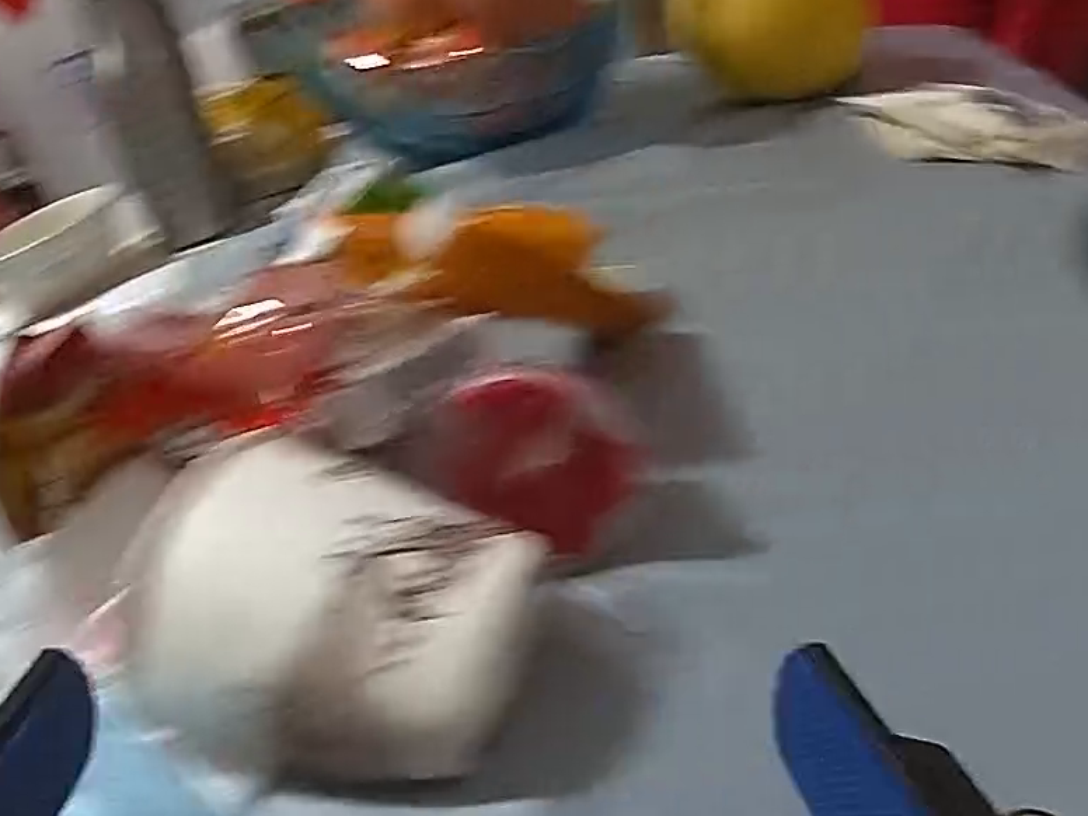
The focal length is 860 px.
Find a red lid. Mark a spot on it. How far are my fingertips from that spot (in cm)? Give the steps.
Where the fingertips would meet: at (449, 649), depth ~ 12.9 cm
Red lid: at (547, 445), depth ~ 18.8 cm
Forward = object depth - fingertip depth = 18.8 - 12.9 = 5.9 cm
Right of the fingertips ~ 2.2 cm
Down from the fingertips ~ -2.9 cm
Distance = sqrt(forward**2 + right**2 + down**2) = sqrt(5.9**2 + 2.2**2 + (-2.9)**2) = 6.9 cm
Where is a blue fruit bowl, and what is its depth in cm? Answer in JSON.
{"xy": [477, 80], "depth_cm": 47.3}
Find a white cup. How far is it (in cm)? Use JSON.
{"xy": [337, 627], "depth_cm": 15.6}
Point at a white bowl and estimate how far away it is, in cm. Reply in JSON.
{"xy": [56, 248], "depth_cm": 47.6}
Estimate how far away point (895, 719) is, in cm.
14.7
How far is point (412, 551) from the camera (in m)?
0.16
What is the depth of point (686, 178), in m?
0.40
